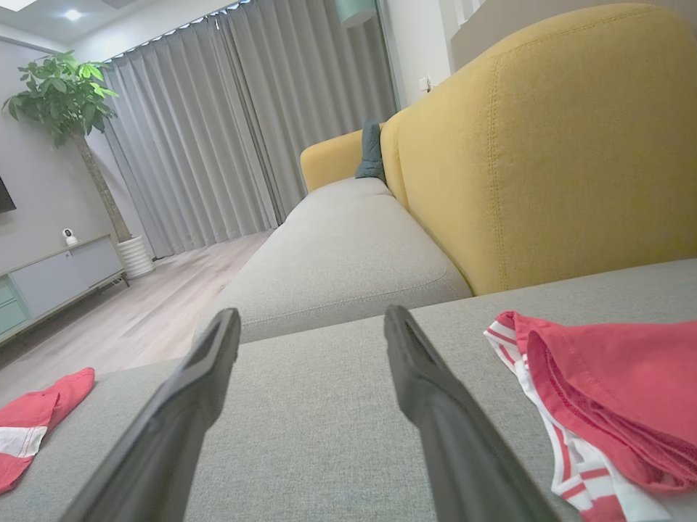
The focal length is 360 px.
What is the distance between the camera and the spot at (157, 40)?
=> 3.38 m
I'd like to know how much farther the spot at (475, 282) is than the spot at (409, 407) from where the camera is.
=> 0.59 m
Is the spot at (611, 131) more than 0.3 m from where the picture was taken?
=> Yep
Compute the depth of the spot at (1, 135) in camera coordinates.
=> 2.42 m
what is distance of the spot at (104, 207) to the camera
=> 3.32 m
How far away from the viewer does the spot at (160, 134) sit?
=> 3.62 m
